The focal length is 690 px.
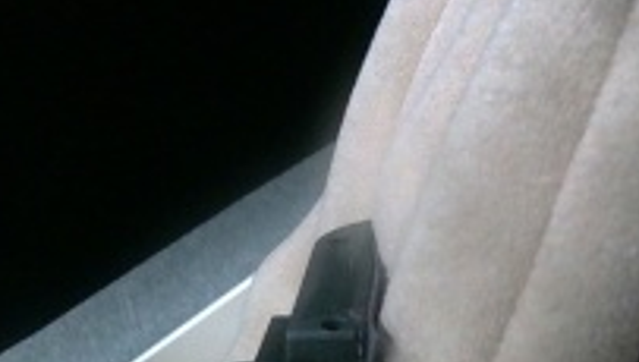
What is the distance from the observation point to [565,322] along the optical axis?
2.41 inches

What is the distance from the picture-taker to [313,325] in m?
0.077

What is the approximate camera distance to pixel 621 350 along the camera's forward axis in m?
0.061

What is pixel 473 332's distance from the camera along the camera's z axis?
0.221 feet

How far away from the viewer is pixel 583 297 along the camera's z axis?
0.060 meters

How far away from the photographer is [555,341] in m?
0.062
